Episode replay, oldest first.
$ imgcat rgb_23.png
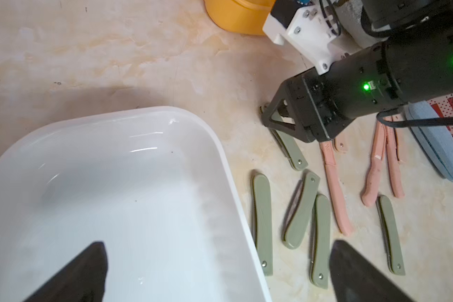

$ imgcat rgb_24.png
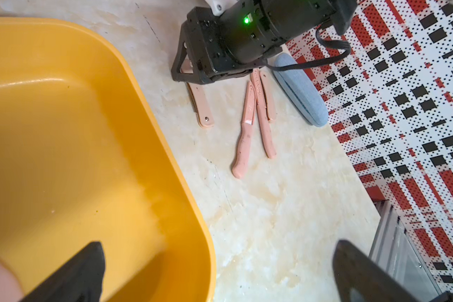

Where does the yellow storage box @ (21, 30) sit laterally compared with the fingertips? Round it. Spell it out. left: fifteen centimetres
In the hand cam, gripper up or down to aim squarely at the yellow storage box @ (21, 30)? up
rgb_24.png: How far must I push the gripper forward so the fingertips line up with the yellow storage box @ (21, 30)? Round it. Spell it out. twelve centimetres
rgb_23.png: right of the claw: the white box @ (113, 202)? no
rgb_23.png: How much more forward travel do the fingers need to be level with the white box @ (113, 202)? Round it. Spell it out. ten centimetres
